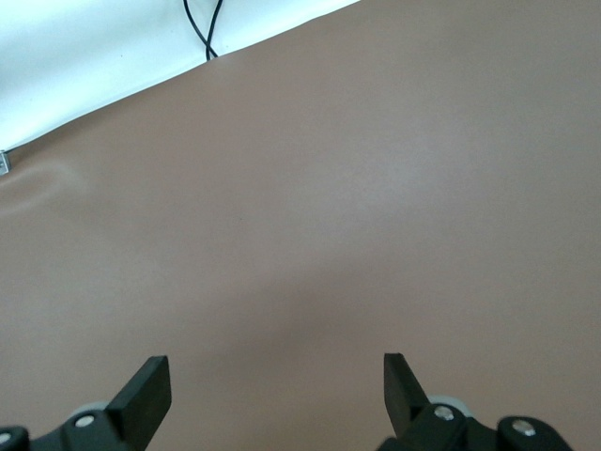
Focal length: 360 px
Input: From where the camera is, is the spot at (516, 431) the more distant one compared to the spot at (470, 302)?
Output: no
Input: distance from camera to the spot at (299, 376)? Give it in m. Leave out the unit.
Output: 0.644
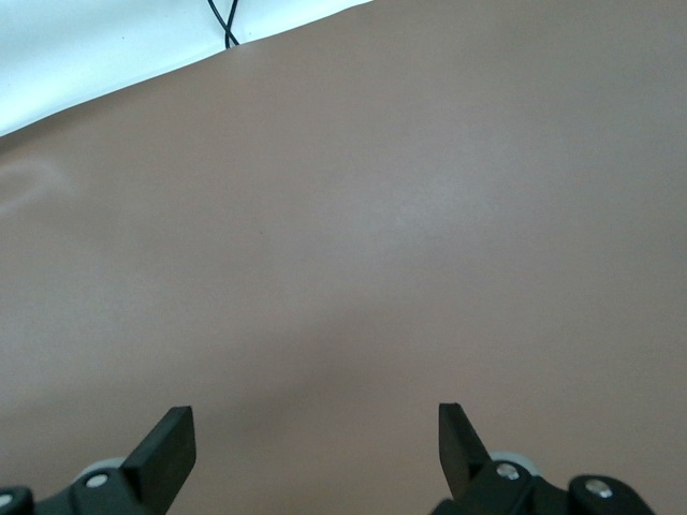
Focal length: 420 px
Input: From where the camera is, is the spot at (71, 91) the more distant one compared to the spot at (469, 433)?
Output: yes
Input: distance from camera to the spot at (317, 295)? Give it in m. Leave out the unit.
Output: 0.642
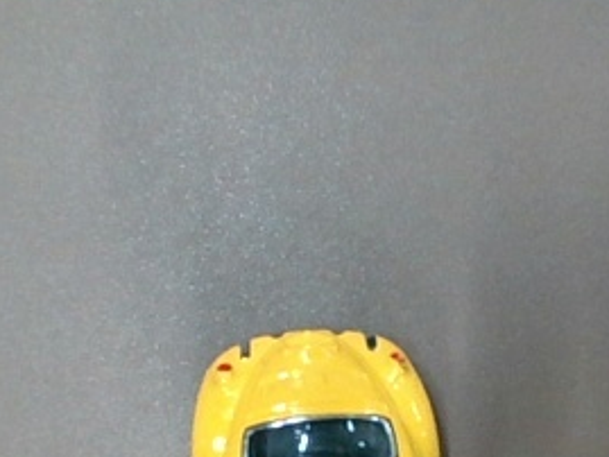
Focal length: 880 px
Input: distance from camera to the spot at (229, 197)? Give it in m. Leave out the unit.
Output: 0.189
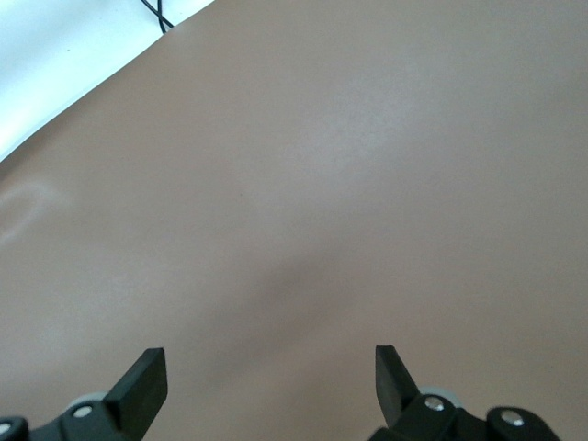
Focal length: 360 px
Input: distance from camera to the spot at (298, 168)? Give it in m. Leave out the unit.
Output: 0.588
